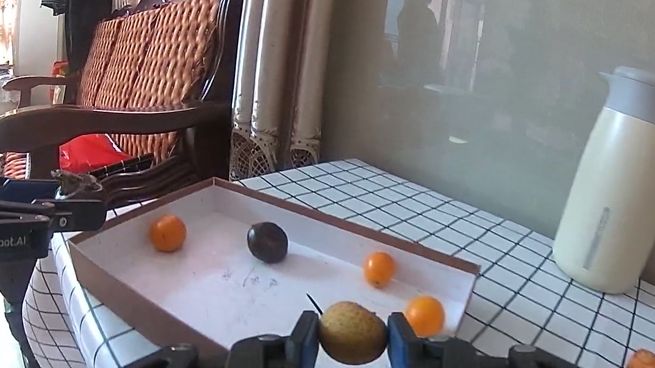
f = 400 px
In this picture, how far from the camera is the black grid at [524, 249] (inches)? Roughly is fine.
20 inches

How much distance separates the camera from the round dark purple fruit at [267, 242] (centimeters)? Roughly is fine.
39 centimeters

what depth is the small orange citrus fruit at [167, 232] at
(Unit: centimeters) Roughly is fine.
38 centimeters

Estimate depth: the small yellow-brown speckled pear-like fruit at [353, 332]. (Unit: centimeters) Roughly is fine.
13 centimeters

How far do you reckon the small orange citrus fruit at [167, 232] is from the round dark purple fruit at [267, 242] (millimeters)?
107 millimeters

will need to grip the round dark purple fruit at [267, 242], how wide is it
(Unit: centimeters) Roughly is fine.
4 centimeters

